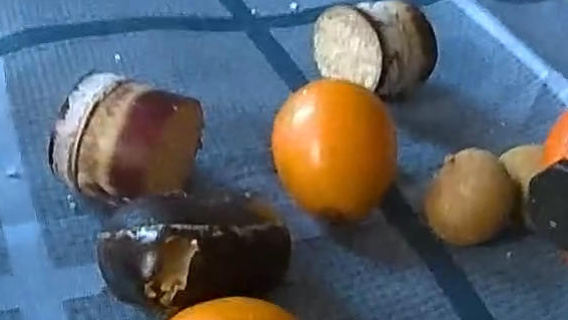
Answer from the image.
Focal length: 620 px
Question: Which side edge of the frame is the cut chunk farthest from: right or left?
Answer: right

Question: If the right half of the photo were blacked out, could you still see the cut chunk?
Answer: yes

